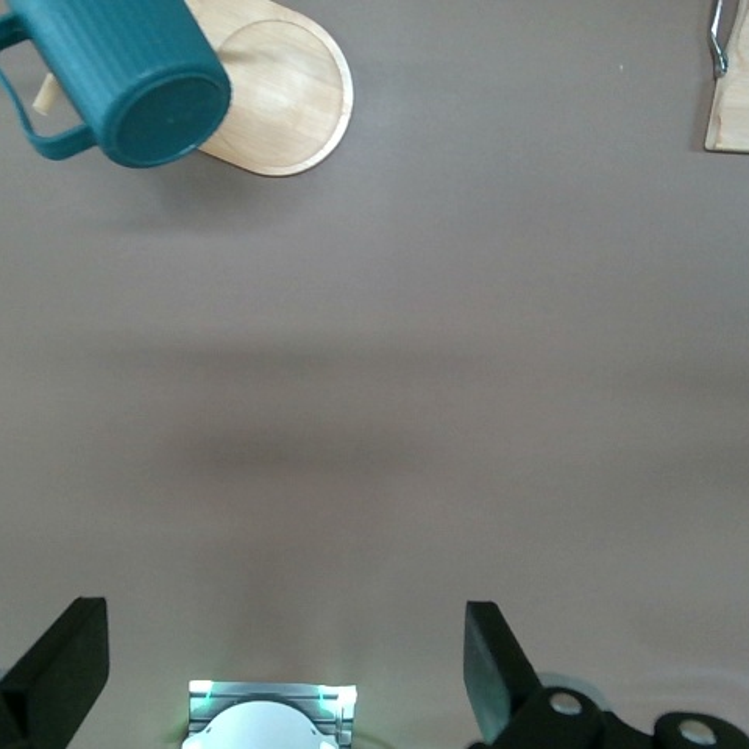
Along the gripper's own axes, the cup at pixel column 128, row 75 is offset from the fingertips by 80 mm left, 191 mm up and 126 mm forward.
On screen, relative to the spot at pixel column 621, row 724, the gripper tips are higher.
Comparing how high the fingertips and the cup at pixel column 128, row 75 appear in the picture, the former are lower.
